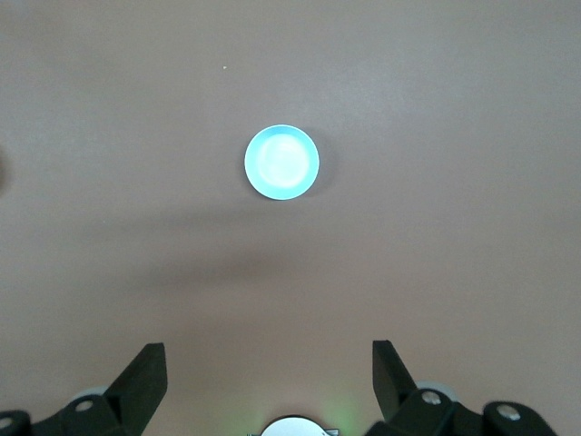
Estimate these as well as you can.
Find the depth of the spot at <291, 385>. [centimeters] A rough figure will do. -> 69 cm
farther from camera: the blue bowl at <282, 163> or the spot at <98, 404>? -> The blue bowl at <282, 163>
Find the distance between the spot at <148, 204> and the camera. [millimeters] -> 620 mm
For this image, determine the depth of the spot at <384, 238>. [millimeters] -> 626 mm
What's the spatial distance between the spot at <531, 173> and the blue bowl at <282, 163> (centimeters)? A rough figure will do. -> 43 cm
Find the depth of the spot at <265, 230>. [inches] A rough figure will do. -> 25 in
